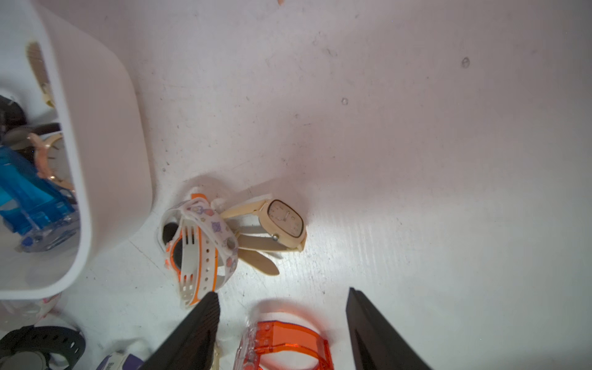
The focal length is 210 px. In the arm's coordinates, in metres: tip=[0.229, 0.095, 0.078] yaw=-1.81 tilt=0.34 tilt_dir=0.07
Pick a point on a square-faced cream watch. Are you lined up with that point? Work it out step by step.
Square-faced cream watch: pixel (285, 219)
Spot straight below the gripper: (299, 240)
Gap right in the image: about -0.010 m
Gap up in the image: about 0.022 m
Image right, in the arm's axes = (cos(yaw), sin(yaw)) = (cos(-1.81), sin(-1.81)) = (-0.237, -0.972)
Image up, in the arm's axes = (-sin(yaw), cos(yaw)) = (0.972, -0.237)
Move = gap right * image right + gap up * image up = -0.010 * (-0.237, -0.972) + 0.022 * (0.972, -0.237) = (0.024, 0.005) m
Target = tip + move = (0.229, 0.095) + (0.024, 0.005) = (0.253, 0.100) m
Distance to move = sqrt(0.024^2 + 0.005^2) = 0.025 m
Lined up (within 0.02 m)? 0.025 >= 0.02, so no
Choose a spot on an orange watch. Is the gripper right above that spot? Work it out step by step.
Orange watch: pixel (281, 336)
Spot straight below the gripper: (299, 240)
Gap right in the image: about -0.012 m
Gap up in the image: about -0.065 m
Image right, in the arm's axes = (cos(yaw), sin(yaw)) = (cos(-1.81), sin(-1.81)) = (-0.237, -0.972)
Image up, in the arm's axes = (-sin(yaw), cos(yaw)) = (0.972, -0.237)
Move = gap right * image right + gap up * image up = -0.012 * (-0.237, -0.972) + (-0.065) * (0.972, -0.237) = (-0.060, 0.027) m
Target = tip + move = (0.229, 0.095) + (-0.060, 0.027) = (0.169, 0.122) m
Distance to move = sqrt((-0.060)^2 + 0.027^2) = 0.066 m
Lined up (within 0.02 m)? 0.066 >= 0.02, so no
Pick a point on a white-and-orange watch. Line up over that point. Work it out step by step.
White-and-orange watch: pixel (188, 253)
Spot straight below the gripper: (299, 240)
Gap right in the image: about -0.079 m
Gap up in the image: about -0.004 m
Image right, in the arm's axes = (cos(yaw), sin(yaw)) = (cos(-1.81), sin(-1.81)) = (-0.237, -0.972)
Image up, in the arm's axes = (-sin(yaw), cos(yaw)) = (0.972, -0.237)
Move = gap right * image right + gap up * image up = -0.079 * (-0.237, -0.972) + (-0.004) * (0.972, -0.237) = (0.015, 0.078) m
Target = tip + move = (0.229, 0.095) + (0.015, 0.078) = (0.244, 0.173) m
Distance to move = sqrt(0.015^2 + 0.078^2) = 0.079 m
Already lined up (within 0.02 m)? 0.079 >= 0.02, so no
